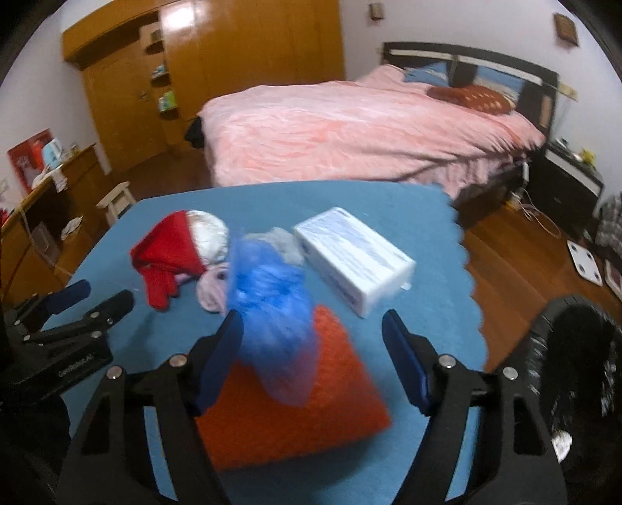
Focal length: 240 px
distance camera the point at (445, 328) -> Looks like 17.3 centimetres.
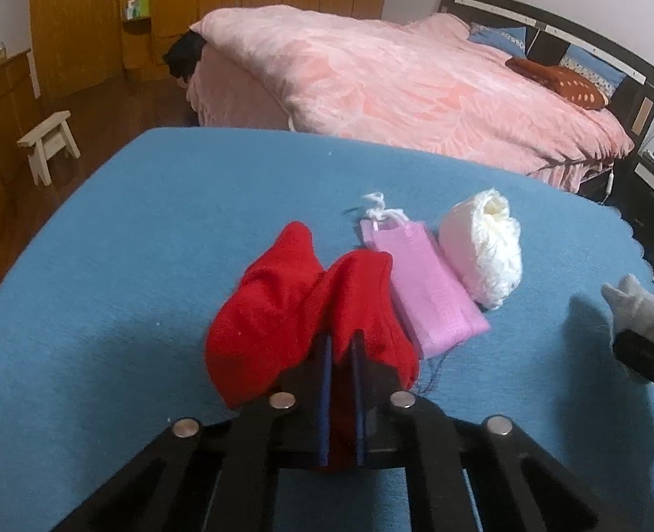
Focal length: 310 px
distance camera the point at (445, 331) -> Looks like 13.6 centimetres.
